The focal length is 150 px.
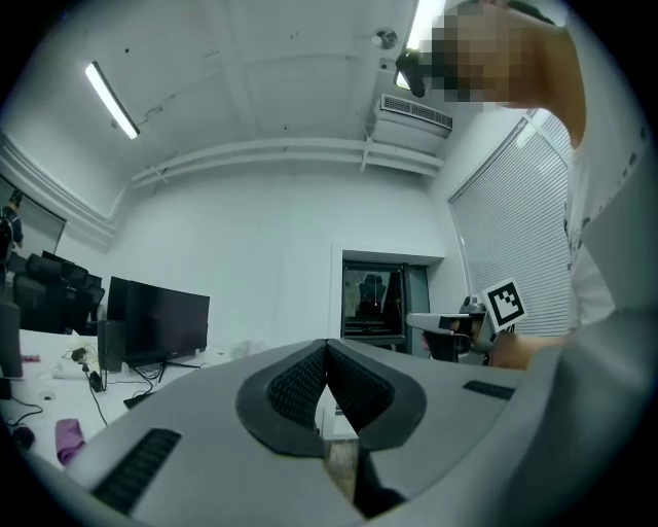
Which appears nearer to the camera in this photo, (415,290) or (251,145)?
(251,145)

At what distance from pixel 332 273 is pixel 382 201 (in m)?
1.08

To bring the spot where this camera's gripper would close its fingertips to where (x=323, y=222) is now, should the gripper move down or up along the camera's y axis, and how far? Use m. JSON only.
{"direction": "up", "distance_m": 0.482}

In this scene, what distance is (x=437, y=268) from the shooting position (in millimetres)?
1604

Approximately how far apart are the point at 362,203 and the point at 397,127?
0.98m

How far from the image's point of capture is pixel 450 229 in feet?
4.57

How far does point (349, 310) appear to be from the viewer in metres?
1.61

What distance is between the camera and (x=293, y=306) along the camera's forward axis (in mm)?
1334

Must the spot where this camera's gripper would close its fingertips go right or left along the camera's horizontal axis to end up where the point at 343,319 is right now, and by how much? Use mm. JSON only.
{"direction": "right", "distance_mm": 172}

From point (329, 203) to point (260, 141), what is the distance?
102.5 cm

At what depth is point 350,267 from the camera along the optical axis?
171.0cm

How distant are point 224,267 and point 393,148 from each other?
2.16m

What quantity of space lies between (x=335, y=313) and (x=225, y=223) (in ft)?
5.08

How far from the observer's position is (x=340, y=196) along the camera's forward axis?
5.594ft

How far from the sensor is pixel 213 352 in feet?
3.39

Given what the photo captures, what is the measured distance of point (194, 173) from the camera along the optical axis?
1852mm

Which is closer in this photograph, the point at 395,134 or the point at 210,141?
the point at 395,134

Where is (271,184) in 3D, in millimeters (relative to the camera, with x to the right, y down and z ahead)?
(-678, -981, 1744)

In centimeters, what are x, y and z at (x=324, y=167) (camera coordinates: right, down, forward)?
(-2.9, -127.3, 185.1)

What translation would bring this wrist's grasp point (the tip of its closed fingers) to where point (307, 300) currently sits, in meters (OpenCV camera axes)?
(-0.174, 0.271, 1.243)

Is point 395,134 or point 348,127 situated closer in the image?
point 395,134

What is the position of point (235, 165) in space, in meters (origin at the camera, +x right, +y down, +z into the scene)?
(-1.337, -1.456, 1.871)

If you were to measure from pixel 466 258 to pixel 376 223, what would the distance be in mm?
993

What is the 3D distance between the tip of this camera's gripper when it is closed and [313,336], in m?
1.29

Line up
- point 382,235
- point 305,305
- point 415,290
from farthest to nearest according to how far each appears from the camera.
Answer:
point 415,290 → point 382,235 → point 305,305

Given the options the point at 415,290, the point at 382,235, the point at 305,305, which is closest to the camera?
the point at 305,305

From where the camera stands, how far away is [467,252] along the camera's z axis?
1.21m
